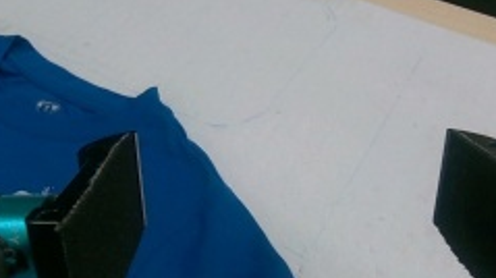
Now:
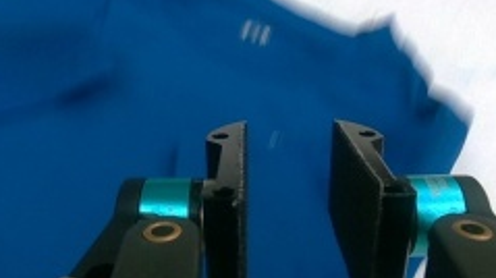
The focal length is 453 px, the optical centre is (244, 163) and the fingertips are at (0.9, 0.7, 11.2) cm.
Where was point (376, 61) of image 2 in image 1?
[142, 116]
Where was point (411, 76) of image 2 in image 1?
[170, 126]
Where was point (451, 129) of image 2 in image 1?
[208, 166]
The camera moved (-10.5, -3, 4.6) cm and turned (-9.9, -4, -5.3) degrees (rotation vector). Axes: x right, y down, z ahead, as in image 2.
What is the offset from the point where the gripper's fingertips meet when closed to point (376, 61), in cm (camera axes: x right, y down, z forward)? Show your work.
Same point in image 1: (142, 116)
Lens distortion: small
Without the rotation = (142, 116) rotated by (9.9, 4, 5.3) degrees = (180, 28)
Shift in x = 180 - 376 = -196 px
Pixels from centre = 180 - 244 = -64 px
Depth = (focal length * move right - pixels from centre * move ahead) / shift = (453 * (-10.5) - (-64) * 4.6) / (-196) = (-4756.5 - (-294.4)) / (-196) = -4462.1 / (-196) = 22.8 cm
Right of the camera = (x - centre x) * depth / focal length = (376 - 244) * 22.8 / 453 = 6.6 cm
Down from the camera = (y - centre y) * depth / focal length = (61 - 163) * 22.8 / 453 = -5.1 cm
Offset = (right, down, depth) - fingertips = (6.6, -5.1, 22.8) - (0.9, 0.7, 11.2) = (5.7, -5.8, 11.6) cm
Between the fingers? no
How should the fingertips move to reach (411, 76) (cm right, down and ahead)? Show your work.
Same point in image 1: (170, 126)
Lens distortion: small
Without the rotation = (170, 126) rotated by (9.9, 4, 5.3) degrees = (208, 41)
Shift in x = 208 - 411 = -203 px
Pixels from centre = 208 - 244 = -36 px
Depth = (focal length * move right - pixels from centre * move ahead) / shift = (453 * (-10.5) - (-36) * 4.6) / (-203) = (-4756.5 - (-165.6)) / (-203) = -4590.9 / (-203) = 22.6 cm
Right of the camera = (x - centre x) * depth / focal length = (411 - 244) * 22.6 / 453 = 8.3 cm
Down from the camera = (y - centre y) * depth / focal length = (76 - 163) * 22.6 / 453 = -4.3 cm
Offset = (right, down, depth) - fingertips = (8.3, -4.3, 22.6) - (0.9, 0.7, 11.2) = (7.4, -5.0, 11.4) cm
Between the fingers? no
